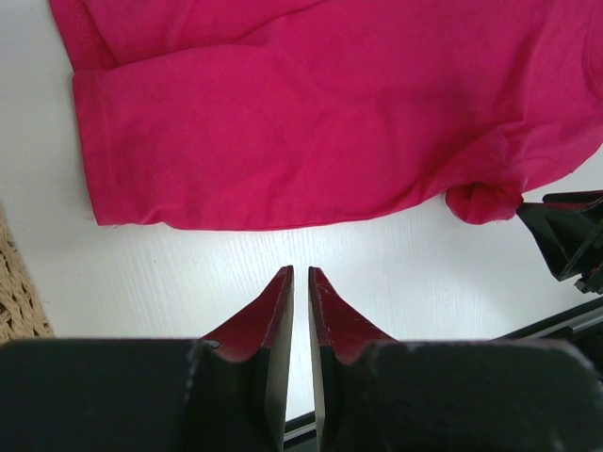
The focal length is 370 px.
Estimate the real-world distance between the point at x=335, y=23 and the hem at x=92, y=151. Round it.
Around 8 in
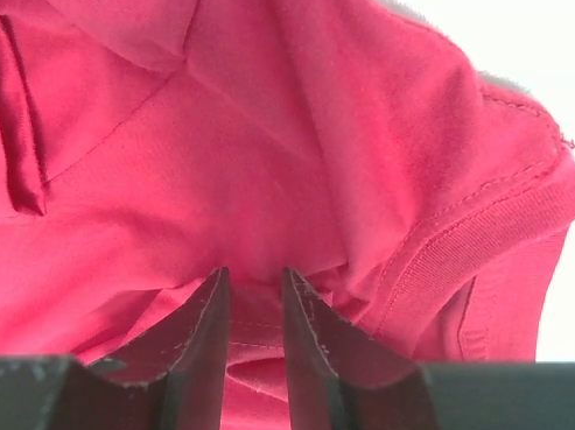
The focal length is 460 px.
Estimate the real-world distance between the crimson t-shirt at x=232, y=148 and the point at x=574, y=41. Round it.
Around 4 in
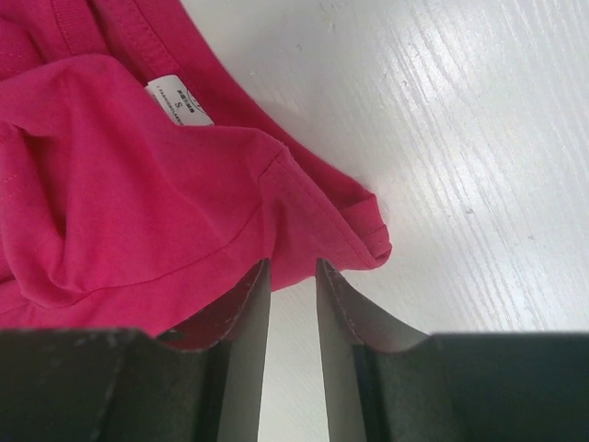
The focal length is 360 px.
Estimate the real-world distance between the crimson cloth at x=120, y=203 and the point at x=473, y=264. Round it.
Around 7 in
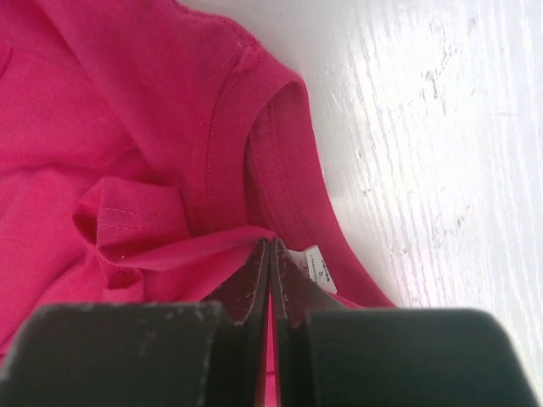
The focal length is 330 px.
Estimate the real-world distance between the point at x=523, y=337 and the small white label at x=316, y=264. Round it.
Around 5 in
